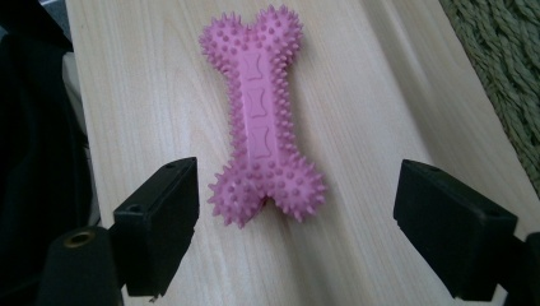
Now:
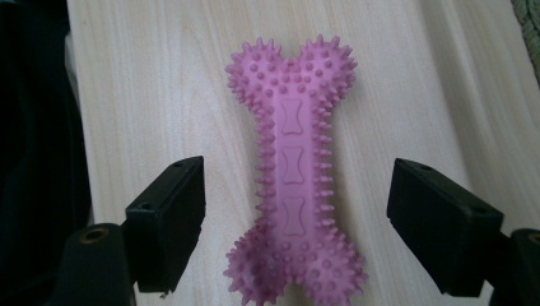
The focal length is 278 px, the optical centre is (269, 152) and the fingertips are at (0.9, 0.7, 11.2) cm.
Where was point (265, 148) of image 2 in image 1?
[234, 94]
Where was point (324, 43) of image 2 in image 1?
[274, 11]
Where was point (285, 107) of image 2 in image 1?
[247, 60]
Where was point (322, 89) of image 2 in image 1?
[276, 44]
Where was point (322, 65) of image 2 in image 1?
[274, 25]
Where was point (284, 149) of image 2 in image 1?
[249, 91]
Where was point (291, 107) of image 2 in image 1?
[251, 59]
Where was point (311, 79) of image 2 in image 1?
[266, 37]
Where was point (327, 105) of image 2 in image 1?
[282, 57]
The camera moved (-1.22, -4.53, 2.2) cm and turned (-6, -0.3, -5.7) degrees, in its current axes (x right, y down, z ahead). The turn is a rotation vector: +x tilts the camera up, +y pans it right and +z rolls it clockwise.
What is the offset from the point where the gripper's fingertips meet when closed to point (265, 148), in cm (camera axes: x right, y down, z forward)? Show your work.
In image 1: (234, 94)
Lens distortion: small
Without the rotation = (234, 94) rotated by (6, 0.3, 5.7) degrees = (242, 60)
Disparity in y = 60 - 148 = -88 px
Pixels from centre = 60 - 152 = -92 px
Depth = (focal length * move down - pixels from centre * move ahead) / disparity = (278 * (-4.53) - (-92) * 2.2) / (-88) = (-1259.34 - (-202.4)) / (-88) = -1056.94 / (-88) = 12.0 cm
Right of the camera = (x - centre x) * depth / focal length = (265 - 269) * 12.0 / 278 = -0.2 cm
Down from the camera = (y - centre y) * depth / focal length = (148 - 152) * 12.0 / 278 = -0.2 cm
From the fingertips = (right, down, depth) - fingertips = (-0.2, -0.2, 12.0) - (0.9, 0.7, 11.2) = (-1.1, -0.9, 0.8) cm
Between the fingers? maybe
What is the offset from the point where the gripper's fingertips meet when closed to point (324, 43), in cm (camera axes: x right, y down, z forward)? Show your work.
In image 1: (274, 11)
Lens distortion: small
Without the rotation = (274, 11) rotated by (6, 0.3, 5.7) degrees = (292, -26)
Disparity in y = -26 - 43 = -69 px
Pixels from centre = -26 - 152 = -178 px
Depth = (focal length * move down - pixels from centre * move ahead) / disparity = (278 * (-4.53) - (-178) * 2.2) / (-69) = (-1259.34 - (-391.6)) / (-69) = -867.74 / (-69) = 12.6 cm
Right of the camera = (x - centre x) * depth / focal length = (324 - 269) * 12.6 / 278 = 2.5 cm
Down from the camera = (y - centre y) * depth / focal length = (43 - 152) * 12.6 / 278 = -4.9 cm
From the fingertips = (right, down, depth) - fingertips = (2.5, -4.9, 12.6) - (0.9, 0.7, 11.2) = (1.6, -5.6, 1.4) cm
Between the fingers? no
